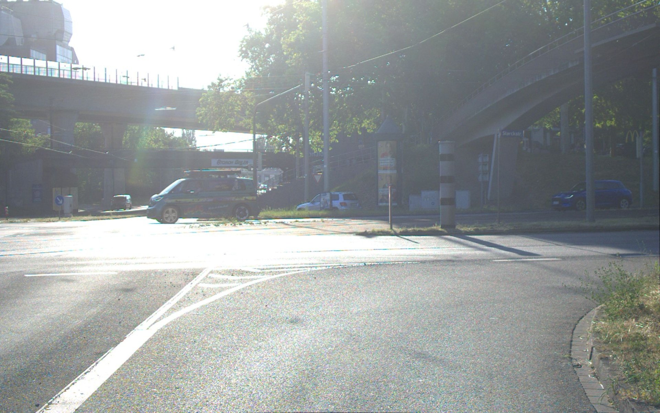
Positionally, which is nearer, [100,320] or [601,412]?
[601,412]

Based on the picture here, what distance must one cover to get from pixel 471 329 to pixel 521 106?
182ft

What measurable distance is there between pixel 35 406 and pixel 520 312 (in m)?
7.48

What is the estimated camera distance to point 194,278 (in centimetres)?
1863

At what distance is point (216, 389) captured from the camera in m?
8.79

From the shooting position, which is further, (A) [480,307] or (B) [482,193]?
(B) [482,193]

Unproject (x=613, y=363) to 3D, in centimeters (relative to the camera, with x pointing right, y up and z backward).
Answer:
(229, -128, -946)

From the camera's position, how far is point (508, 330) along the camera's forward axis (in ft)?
40.7

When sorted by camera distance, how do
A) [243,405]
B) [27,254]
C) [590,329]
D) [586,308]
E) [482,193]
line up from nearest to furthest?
[243,405], [590,329], [586,308], [27,254], [482,193]

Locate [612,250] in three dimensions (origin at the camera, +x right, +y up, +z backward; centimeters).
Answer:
(616, -104, -2551)

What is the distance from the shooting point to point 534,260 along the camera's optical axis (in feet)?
74.3

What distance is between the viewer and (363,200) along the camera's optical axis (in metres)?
71.7

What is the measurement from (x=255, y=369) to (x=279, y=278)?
8.74 metres

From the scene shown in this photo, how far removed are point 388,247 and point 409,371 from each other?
16909mm

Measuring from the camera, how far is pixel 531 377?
941cm

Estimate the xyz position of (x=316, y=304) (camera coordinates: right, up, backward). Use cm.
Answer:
(-14, -126, -1463)

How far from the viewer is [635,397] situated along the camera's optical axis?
25.5 ft

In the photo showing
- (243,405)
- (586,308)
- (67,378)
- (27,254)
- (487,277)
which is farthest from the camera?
(27,254)

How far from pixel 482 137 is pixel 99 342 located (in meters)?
67.5

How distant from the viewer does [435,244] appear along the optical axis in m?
27.4

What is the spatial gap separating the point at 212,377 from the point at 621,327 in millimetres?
4210

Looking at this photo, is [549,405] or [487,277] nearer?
[549,405]

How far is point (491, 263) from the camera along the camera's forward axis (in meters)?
22.0
